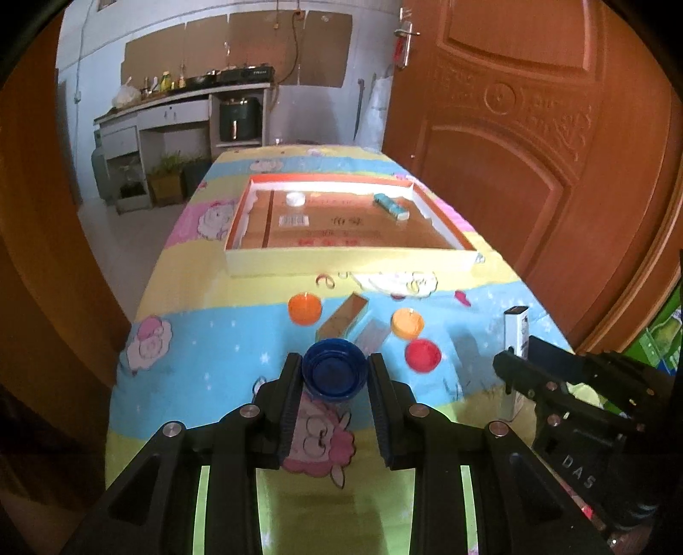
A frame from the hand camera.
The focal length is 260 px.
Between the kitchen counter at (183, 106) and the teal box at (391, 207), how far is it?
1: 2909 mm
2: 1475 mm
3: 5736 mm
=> 2
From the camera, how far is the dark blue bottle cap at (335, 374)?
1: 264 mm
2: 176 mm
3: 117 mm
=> 3
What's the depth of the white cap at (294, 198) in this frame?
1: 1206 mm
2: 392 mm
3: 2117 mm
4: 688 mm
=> 2
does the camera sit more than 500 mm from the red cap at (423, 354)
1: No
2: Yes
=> 1
